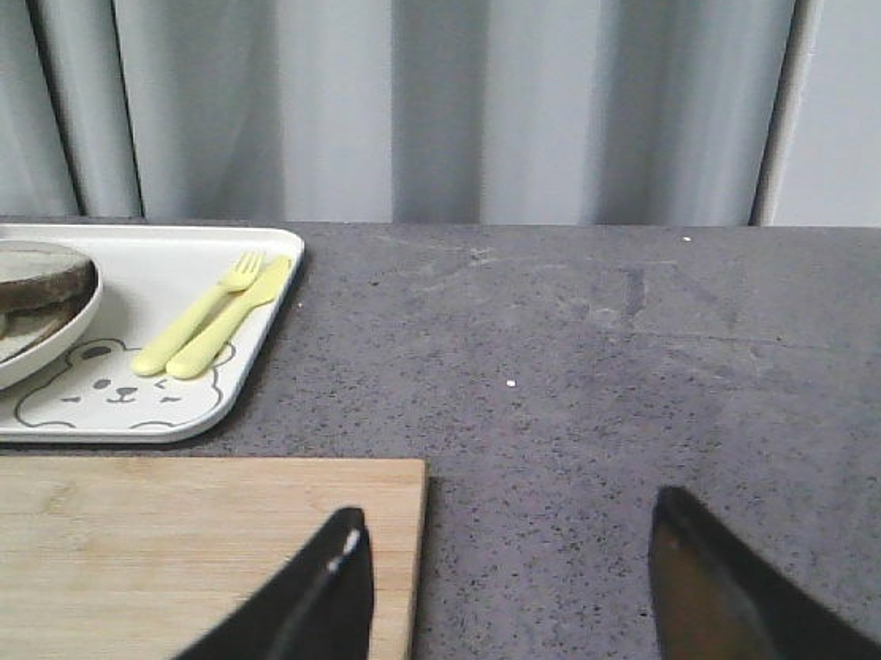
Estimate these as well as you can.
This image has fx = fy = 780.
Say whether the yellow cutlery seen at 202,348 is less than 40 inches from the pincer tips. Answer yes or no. Yes.
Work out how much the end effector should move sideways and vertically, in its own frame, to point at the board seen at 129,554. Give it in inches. Left 6.6 inches; down 5.4 inches.
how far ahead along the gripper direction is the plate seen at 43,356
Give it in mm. Approx. 329 millimeters.
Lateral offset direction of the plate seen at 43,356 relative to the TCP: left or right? Left.
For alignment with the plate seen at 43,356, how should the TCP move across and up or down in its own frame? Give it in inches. Left 10.8 inches; down 3.9 inches.
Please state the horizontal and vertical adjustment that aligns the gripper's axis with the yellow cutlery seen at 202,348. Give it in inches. Left 7.7 inches; down 4.2 inches.
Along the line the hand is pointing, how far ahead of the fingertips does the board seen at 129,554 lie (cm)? Approx. 19.0 centimeters.
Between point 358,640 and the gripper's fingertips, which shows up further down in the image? Point 358,640.
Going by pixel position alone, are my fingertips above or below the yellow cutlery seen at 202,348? Below.
